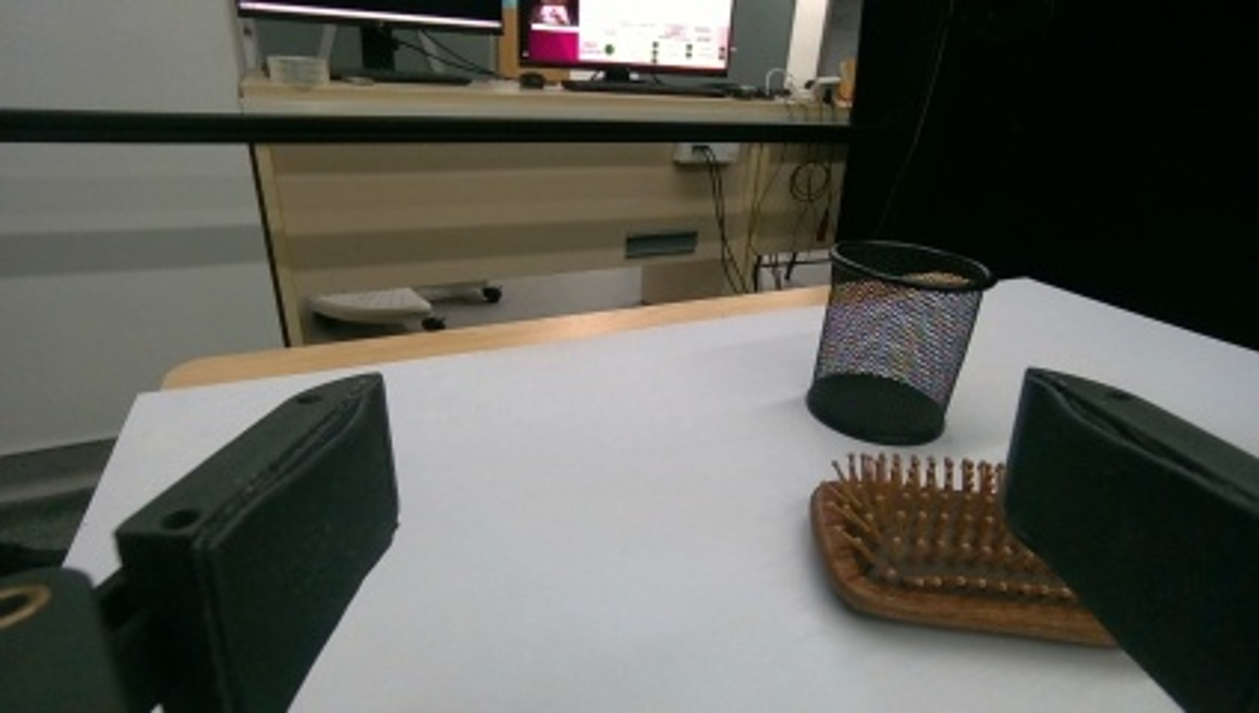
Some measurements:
how wide the cup at x=907, y=289 is?
=> The cup at x=907, y=289 is roughly 0.08 m across.
Please report the distance between the lens and the brush.
=> The picture puts the brush at a depth of 0.25 m.
I want to know how far the cup at x=907, y=289 is from the camera.
=> The camera is separated from the cup at x=907, y=289 by 0.33 m.
